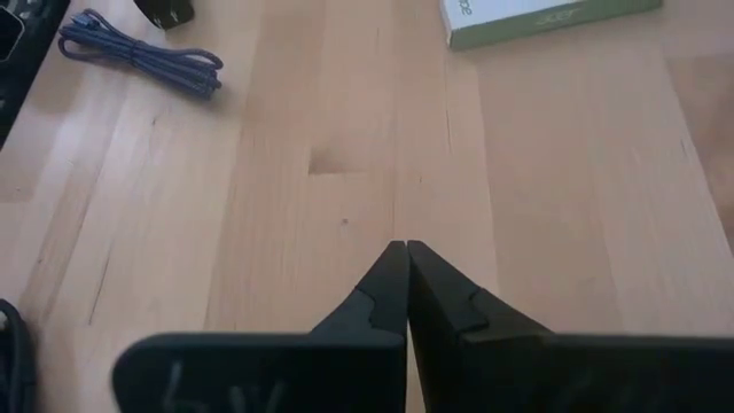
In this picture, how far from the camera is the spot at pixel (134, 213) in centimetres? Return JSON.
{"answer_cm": 21.6}

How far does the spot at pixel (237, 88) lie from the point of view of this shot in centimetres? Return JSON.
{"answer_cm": 24.0}

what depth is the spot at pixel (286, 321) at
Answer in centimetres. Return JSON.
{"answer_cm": 17.5}

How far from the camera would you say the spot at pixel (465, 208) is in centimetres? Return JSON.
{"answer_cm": 18.2}

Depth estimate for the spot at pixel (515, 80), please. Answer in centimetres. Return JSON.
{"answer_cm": 20.5}

